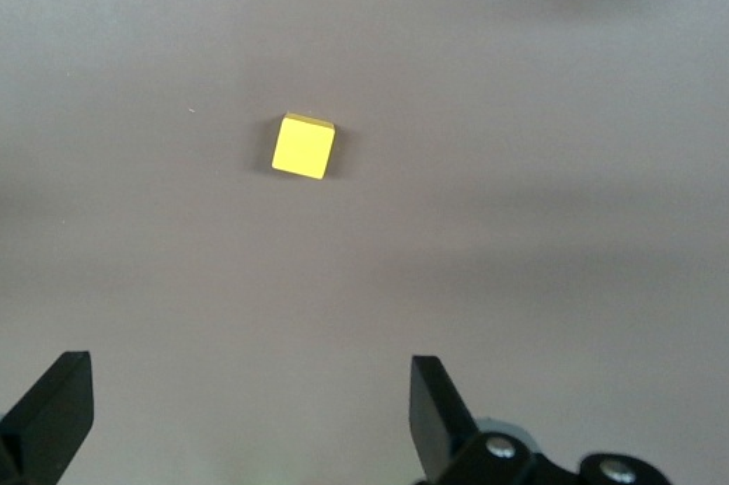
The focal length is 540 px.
The range from the camera to the block at (306, 138) is 507 millimetres.
The block at (306, 138) is approximately 50 millimetres in width.
